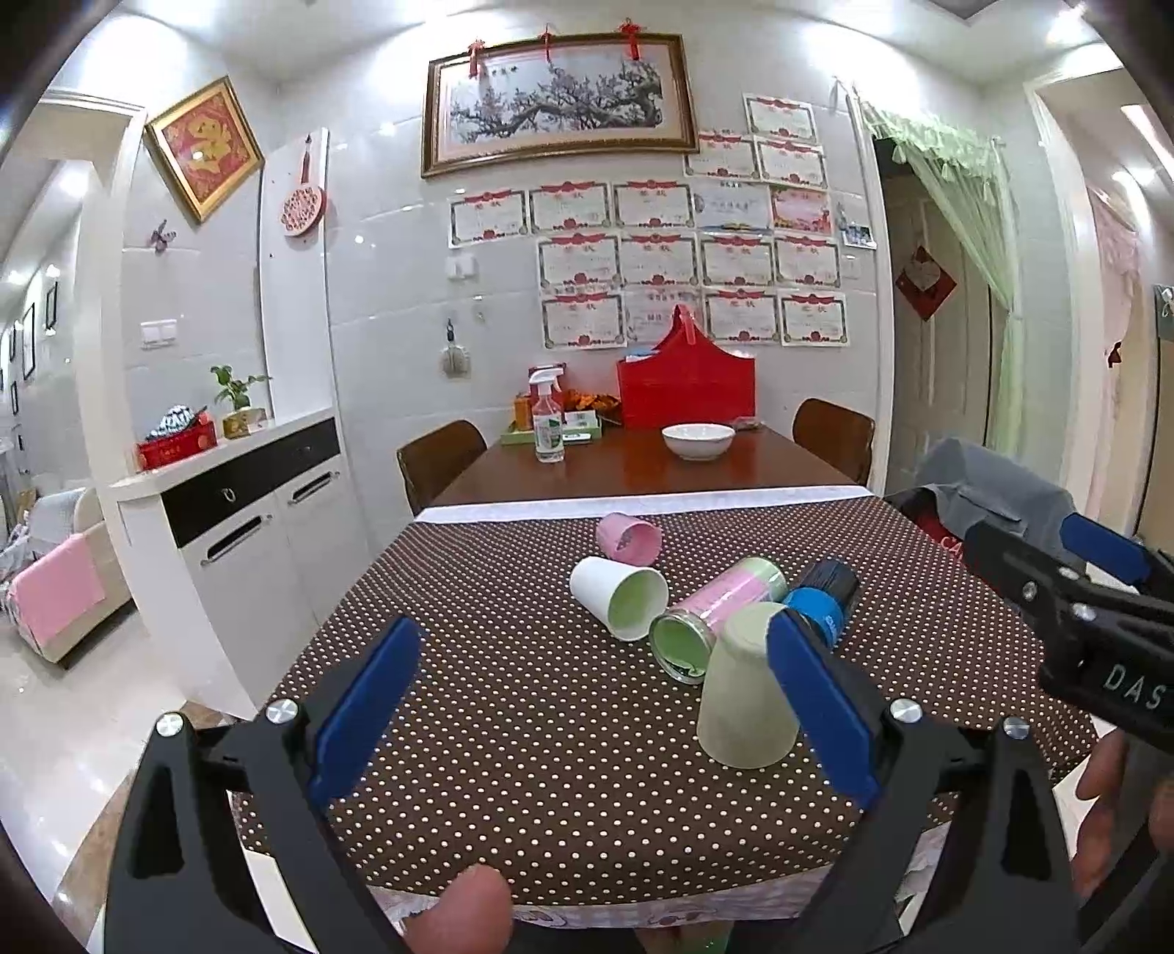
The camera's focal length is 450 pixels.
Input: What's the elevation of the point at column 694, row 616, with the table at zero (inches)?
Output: about 2.6 inches
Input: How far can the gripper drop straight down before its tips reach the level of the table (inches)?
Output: about 8.1 inches
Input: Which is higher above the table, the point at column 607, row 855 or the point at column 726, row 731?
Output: the point at column 726, row 731
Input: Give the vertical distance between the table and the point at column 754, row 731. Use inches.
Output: about 1.6 inches
